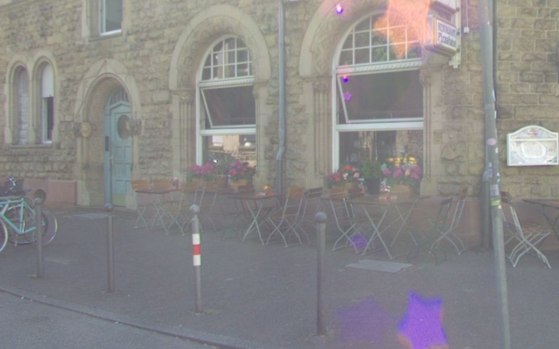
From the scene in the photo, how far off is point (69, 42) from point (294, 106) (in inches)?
283

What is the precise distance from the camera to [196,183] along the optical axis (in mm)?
10408

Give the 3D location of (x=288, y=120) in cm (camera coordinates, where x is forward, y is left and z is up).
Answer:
(1028, -17, 91)

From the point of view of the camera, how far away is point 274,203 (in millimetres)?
10528

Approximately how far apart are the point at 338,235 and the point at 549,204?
3.40m

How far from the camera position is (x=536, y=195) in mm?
7991

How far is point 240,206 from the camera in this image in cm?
1057

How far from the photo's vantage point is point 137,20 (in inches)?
510

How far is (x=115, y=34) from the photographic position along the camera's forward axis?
13530 millimetres

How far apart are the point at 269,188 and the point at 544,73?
5.03 meters

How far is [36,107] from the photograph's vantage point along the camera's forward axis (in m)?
16.0

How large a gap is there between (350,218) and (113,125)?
288 inches

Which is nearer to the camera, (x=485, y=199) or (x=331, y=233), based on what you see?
(x=485, y=199)

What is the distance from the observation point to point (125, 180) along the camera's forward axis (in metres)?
14.2

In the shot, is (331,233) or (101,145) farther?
(101,145)

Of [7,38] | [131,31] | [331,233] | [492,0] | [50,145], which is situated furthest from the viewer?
[7,38]

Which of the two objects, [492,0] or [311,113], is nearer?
[492,0]

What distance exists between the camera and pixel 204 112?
40.9 ft

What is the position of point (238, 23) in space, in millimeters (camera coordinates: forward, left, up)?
(11014, 754, 2753)

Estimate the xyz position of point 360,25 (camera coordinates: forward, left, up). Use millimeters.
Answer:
(9914, -1394, 2491)

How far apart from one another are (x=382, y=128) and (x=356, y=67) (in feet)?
3.71

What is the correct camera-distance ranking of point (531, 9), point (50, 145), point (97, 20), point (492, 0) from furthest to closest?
point (50, 145) > point (97, 20) > point (531, 9) > point (492, 0)

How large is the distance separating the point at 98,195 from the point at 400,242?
27.6ft
